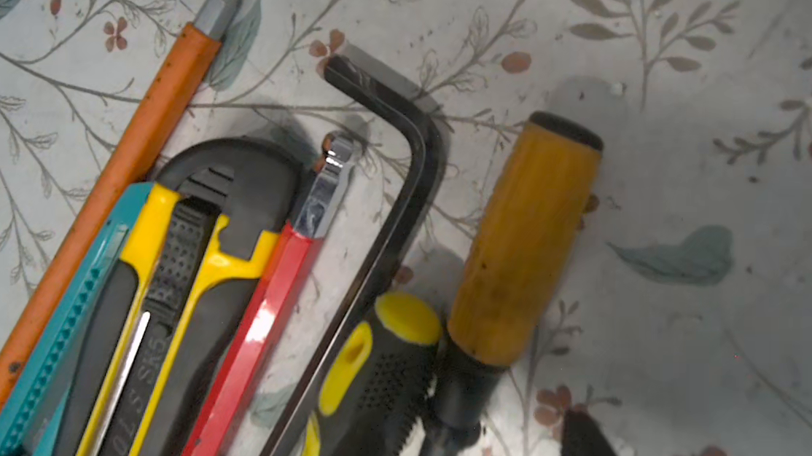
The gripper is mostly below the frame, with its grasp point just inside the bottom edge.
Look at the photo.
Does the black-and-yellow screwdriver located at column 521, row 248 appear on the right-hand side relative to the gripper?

Yes

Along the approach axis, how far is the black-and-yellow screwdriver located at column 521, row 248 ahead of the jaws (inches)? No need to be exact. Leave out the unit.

1

